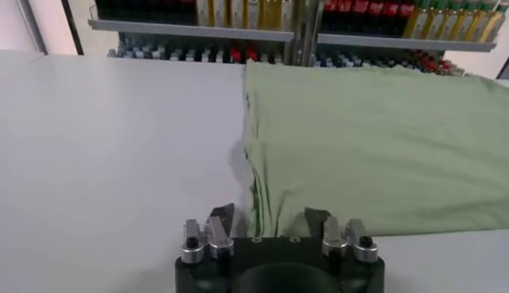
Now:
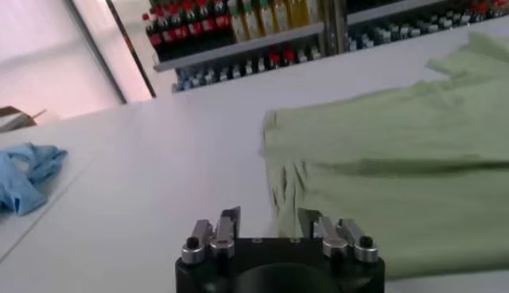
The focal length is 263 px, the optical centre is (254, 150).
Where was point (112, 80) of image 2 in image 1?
[32, 23]
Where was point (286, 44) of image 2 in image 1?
[251, 43]
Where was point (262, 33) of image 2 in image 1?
[229, 23]
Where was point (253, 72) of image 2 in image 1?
[209, 62]
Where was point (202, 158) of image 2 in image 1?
[101, 157]
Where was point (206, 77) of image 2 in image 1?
[153, 53]
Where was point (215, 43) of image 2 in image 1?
[172, 17]
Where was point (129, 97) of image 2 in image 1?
[52, 50]
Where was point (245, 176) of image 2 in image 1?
[158, 203]
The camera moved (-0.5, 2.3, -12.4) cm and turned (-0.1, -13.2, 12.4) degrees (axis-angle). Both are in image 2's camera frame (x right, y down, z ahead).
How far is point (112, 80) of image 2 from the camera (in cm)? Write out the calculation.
Match in image 1: (32, 23)
Lens distortion: small
Corrected for the turn = (32, 23) rotated by (0.1, 13.2, -12.4) degrees = (102, 79)
Parallax in x = 102 - 112 = -10 px
Pixels from centre = 102 - 254 = -152 px
Depth = (focal length * move right - pixels from centre * move ahead) / parallax = (263 * (-0.5) - (-152) * (-12.4)) / (-10) = (-131.5 - 1884.8) / (-10) = -2016.3 / (-10) = 201.6 cm
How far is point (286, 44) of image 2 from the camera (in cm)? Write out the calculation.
Match in image 1: (251, 43)
Lens distortion: small
Corrected for the turn = (251, 43) rotated by (0.1, 13.2, -12.4) degrees = (288, 38)
Parallax in y = 38 - 44 = -6 px, too small to triangulate
Estimated depth ~ 146.0 cm
